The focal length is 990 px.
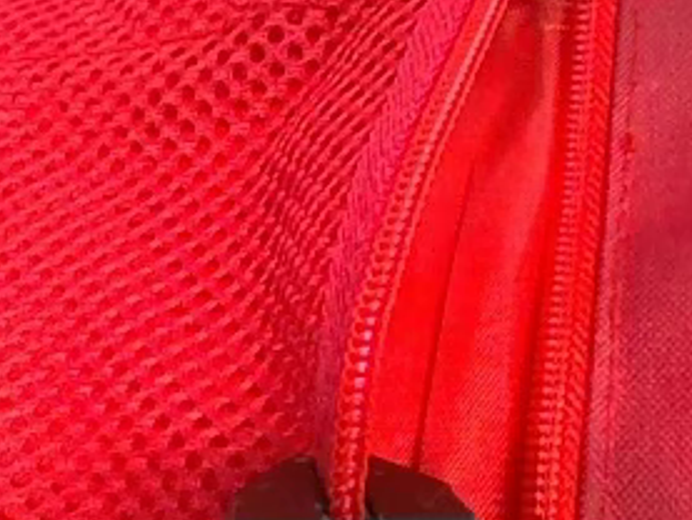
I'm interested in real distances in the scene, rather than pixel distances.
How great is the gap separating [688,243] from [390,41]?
4.5 cm

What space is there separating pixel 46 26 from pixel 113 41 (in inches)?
0.65

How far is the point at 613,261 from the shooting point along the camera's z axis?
0.394 feet

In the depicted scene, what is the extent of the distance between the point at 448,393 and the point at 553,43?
53mm

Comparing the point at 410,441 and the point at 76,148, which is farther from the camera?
the point at 76,148

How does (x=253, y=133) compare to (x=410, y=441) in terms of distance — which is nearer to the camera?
(x=410, y=441)

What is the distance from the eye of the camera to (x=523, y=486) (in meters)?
0.104

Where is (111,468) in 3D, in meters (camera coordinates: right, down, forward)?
(-0.027, 0.024, 0.109)

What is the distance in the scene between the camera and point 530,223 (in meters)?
0.123

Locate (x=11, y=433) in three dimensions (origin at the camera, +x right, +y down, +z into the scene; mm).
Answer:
(-40, 21, 114)

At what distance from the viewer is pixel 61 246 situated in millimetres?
132

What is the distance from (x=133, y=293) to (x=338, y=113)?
0.035 metres

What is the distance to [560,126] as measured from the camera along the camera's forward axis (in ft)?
0.428

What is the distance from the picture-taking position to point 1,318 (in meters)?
0.124

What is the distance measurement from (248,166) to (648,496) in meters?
0.065

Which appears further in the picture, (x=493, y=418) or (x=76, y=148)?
(x=76, y=148)

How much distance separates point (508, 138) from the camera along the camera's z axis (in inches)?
5.05

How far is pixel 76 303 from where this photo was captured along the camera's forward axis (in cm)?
12.6

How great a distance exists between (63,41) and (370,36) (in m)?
0.051

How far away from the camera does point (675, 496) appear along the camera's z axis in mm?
103

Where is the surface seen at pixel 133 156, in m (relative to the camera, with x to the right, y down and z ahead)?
(-0.030, -0.014, 0.139)
